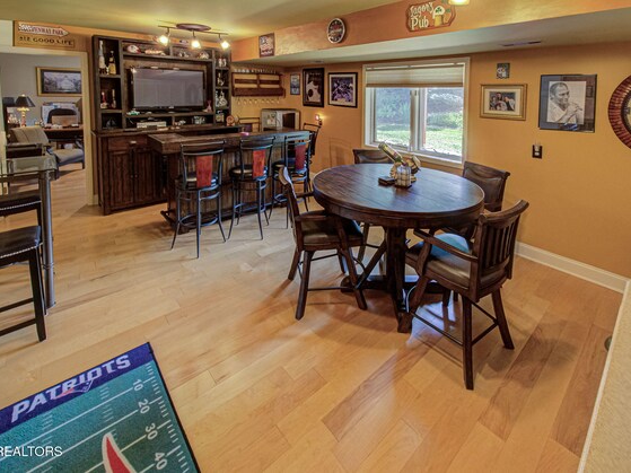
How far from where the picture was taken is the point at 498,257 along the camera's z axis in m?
2.21

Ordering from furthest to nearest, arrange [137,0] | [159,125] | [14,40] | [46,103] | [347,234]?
1. [46,103]
2. [159,125]
3. [14,40]
4. [137,0]
5. [347,234]

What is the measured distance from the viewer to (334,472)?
5.55 ft

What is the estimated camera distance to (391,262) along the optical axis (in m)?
2.97

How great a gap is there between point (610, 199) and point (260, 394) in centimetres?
313

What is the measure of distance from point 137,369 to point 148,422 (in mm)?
448

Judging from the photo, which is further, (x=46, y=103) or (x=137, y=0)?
(x=46, y=103)

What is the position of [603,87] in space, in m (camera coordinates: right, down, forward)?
(2.27, -1.17, 3.12)

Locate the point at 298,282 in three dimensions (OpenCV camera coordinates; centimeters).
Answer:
(-14, 39, 337)

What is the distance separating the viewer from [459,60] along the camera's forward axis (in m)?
4.10

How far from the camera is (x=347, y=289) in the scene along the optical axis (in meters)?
3.05

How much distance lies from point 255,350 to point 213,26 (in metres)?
3.86

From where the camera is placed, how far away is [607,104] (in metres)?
3.12

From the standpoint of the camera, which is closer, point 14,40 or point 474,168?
point 474,168

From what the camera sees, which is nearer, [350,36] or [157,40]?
[350,36]

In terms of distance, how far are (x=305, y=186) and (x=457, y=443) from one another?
352 cm

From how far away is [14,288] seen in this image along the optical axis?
3.24 m

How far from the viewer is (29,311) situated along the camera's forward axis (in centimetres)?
290

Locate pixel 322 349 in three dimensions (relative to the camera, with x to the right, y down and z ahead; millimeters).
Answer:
(43, 699, 2494)

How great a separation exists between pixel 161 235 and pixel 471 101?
3560 mm

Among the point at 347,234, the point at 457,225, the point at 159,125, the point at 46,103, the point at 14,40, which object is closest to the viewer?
the point at 457,225

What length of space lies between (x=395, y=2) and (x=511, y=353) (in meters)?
2.76

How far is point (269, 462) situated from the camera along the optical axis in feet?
5.71
